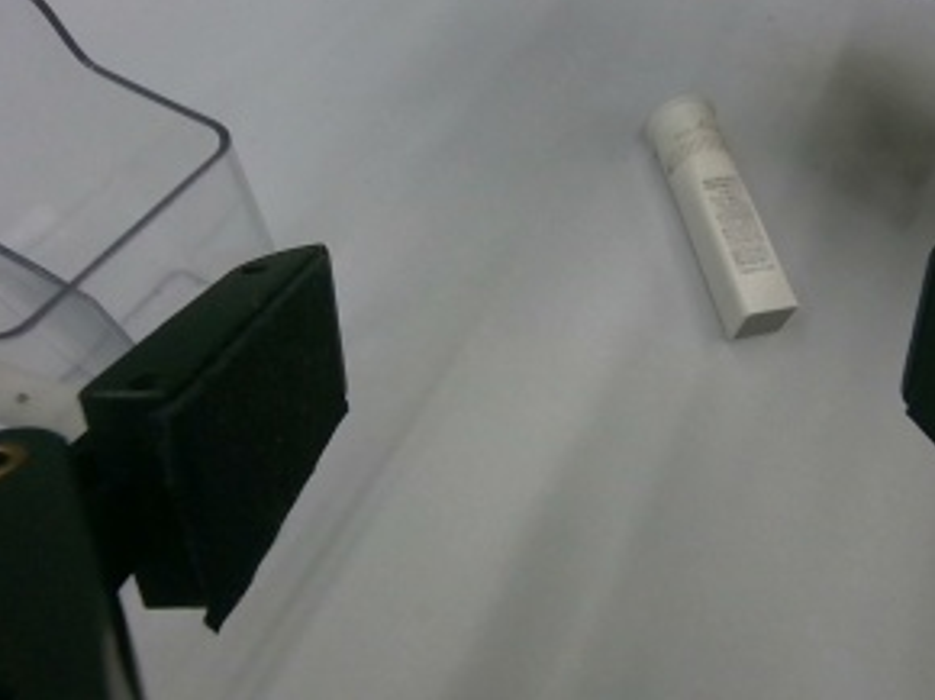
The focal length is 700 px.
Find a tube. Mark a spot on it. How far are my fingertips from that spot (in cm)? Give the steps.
Where the fingertips would meet: at (637, 353), depth: about 11.2 cm
Tube: at (723, 217), depth: about 22.8 cm
Forward = object depth - fingertip depth = 22.8 - 11.2 = 11.6 cm
Right of the fingertips: about 3.9 cm
Down from the fingertips: about -3.7 cm
Distance = sqrt(forward^2 + right^2 + down^2) = sqrt(11.6^2 + 3.9^2 + (-3.7)^2) = 12.8 cm
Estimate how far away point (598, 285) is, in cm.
23.6
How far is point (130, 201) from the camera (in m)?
0.19
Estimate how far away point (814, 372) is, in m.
0.23
